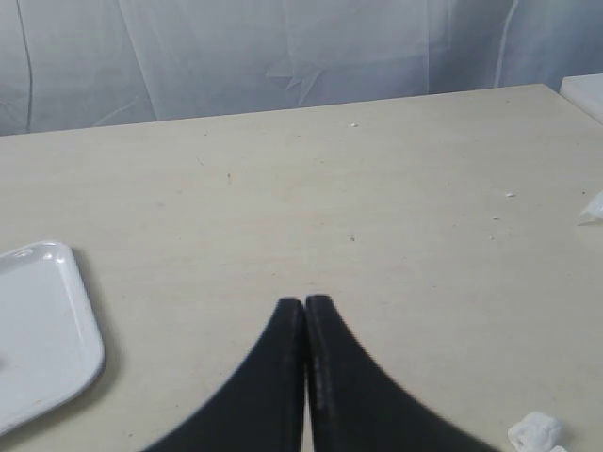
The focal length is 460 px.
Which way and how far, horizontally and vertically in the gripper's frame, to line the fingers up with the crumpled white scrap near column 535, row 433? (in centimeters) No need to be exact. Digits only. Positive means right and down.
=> (12, 13)
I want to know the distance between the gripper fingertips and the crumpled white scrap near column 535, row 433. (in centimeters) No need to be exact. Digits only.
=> 20
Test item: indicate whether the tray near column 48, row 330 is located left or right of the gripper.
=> left
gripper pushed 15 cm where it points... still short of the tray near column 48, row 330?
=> yes
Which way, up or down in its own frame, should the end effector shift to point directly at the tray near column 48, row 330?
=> down
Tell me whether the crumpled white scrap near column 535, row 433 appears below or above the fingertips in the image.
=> below
